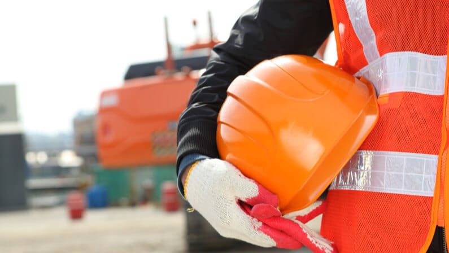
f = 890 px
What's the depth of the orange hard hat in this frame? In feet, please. ~4.2 feet
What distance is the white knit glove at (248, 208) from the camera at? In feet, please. ~4.3 feet
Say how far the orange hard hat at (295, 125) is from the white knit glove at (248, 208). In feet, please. ~0.5 feet
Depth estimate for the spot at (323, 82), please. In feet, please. ~4.3 feet
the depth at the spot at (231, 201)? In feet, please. ~4.2 feet
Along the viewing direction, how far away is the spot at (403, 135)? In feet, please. ~4.1 feet
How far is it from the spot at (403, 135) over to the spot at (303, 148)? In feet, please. ~0.5 feet
